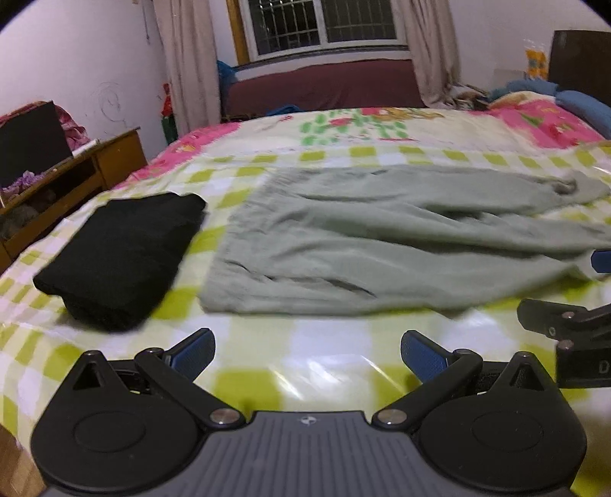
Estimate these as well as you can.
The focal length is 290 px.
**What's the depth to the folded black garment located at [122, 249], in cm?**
30.7 centimetres

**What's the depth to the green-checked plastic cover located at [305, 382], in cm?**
17.2 centimetres

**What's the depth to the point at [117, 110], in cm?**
156.3 centimetres

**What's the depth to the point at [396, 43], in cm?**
164.9 centimetres

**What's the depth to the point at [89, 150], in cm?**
102.0 centimetres

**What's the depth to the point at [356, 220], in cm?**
31.8 centimetres

